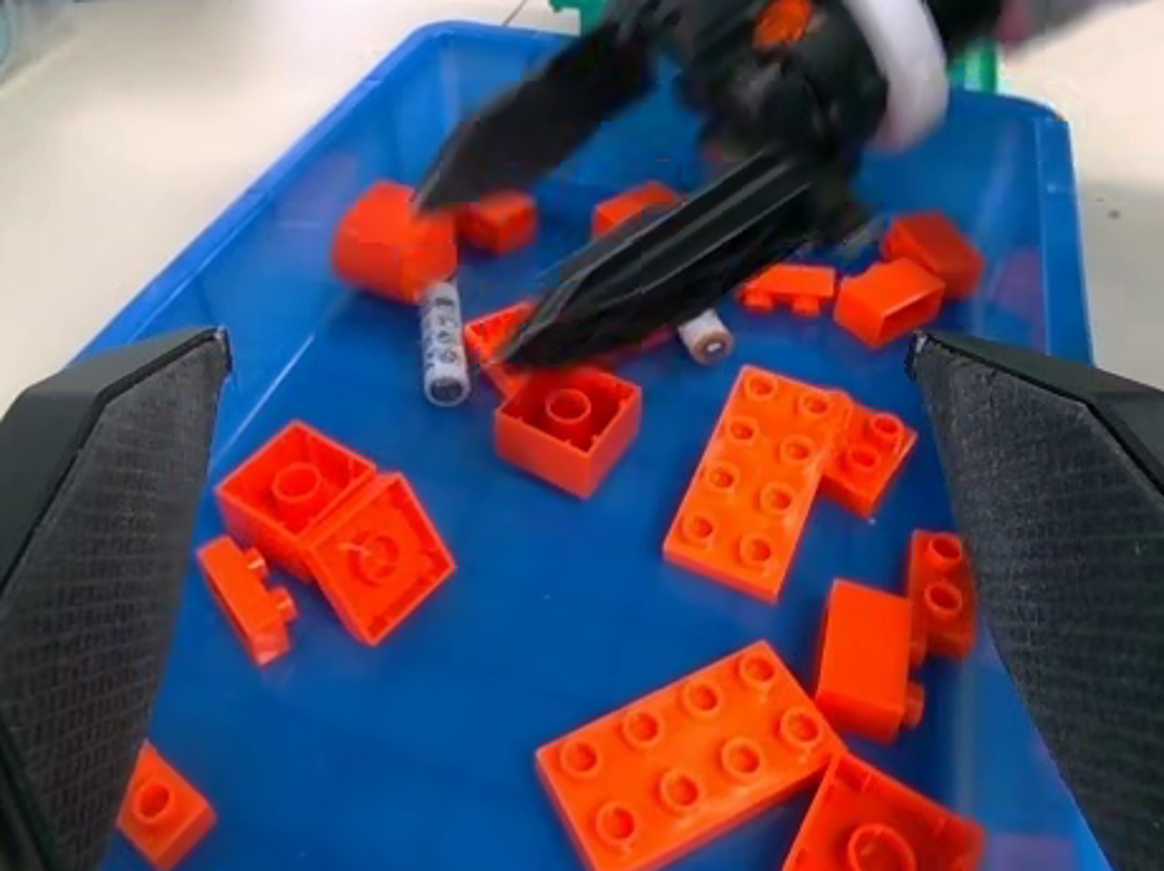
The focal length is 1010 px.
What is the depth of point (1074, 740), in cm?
7.6
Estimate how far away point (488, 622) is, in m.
0.242
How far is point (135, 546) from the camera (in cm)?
7.7
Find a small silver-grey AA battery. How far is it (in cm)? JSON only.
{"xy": [438, 306], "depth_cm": 31.0}
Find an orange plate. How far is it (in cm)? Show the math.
Position in the image: (723, 743)
Opposite edges: (566, 825), (809, 703)
Size in the image = sqrt((809 - 566)**2 + (825 - 703)**2) = 272 px
Physical size ~ 5.6 cm
Depth = focal length * physical size / size in the image = 1010 * 5.6 / 272 = 20.8 cm
